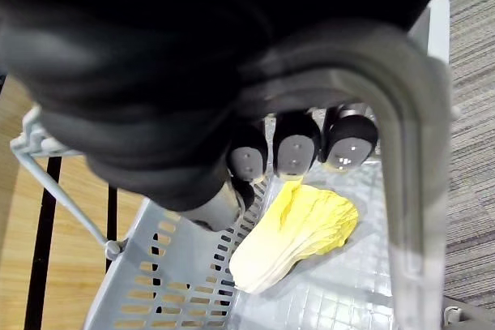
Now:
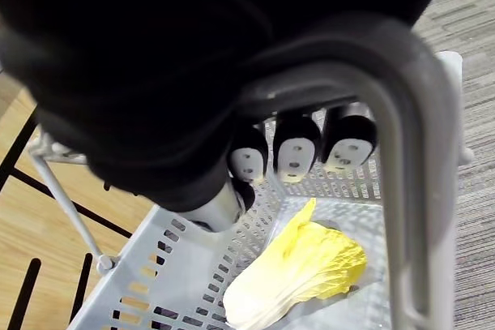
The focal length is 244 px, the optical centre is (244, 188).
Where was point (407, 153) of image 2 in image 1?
on the gripper
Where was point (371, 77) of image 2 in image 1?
on the gripper
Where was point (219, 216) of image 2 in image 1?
on the gripper
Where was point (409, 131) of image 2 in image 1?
on the gripper
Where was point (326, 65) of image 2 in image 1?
on the gripper
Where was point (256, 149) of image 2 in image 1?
on the gripper
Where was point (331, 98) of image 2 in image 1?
on the gripper
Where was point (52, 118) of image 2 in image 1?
on the gripper
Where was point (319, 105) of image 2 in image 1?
on the gripper
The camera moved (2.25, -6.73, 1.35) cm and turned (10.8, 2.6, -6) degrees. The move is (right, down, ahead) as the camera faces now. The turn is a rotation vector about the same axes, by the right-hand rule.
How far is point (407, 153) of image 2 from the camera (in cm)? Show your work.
Match in image 1: it moves with the camera, so can't triangulate
Depth by eye ≈ 5.1 cm
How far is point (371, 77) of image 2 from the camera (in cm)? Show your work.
Match in image 1: it moves with the camera, so can't triangulate
Depth by eye ≈ 5.0 cm
